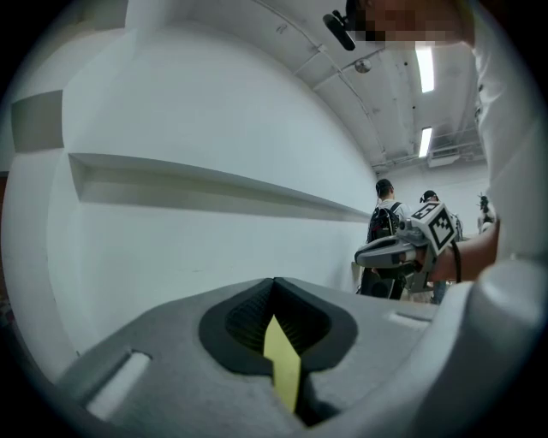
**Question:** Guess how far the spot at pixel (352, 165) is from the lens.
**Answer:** approximately 1694 mm

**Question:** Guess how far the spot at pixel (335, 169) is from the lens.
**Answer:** approximately 1227 mm

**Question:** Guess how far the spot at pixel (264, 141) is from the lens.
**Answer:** approximately 664 mm

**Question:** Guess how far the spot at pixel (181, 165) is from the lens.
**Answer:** approximately 416 mm

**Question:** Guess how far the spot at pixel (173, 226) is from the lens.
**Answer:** approximately 494 mm

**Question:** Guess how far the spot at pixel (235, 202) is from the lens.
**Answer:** approximately 692 mm

